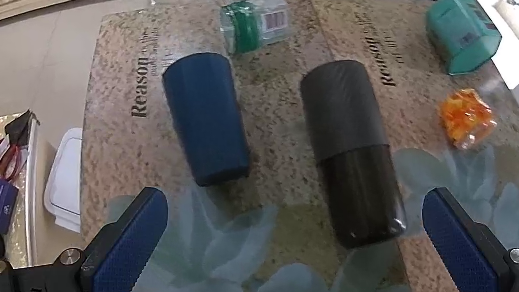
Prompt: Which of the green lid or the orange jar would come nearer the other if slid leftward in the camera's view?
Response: the orange jar

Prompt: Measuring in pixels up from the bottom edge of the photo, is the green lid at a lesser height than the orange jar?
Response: no

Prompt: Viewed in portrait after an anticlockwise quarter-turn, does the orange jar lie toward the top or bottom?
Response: top

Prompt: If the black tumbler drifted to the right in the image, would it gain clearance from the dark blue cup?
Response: yes

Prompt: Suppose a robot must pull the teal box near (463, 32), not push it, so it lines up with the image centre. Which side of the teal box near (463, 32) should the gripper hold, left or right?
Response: left

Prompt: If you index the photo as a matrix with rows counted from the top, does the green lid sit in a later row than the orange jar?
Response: no

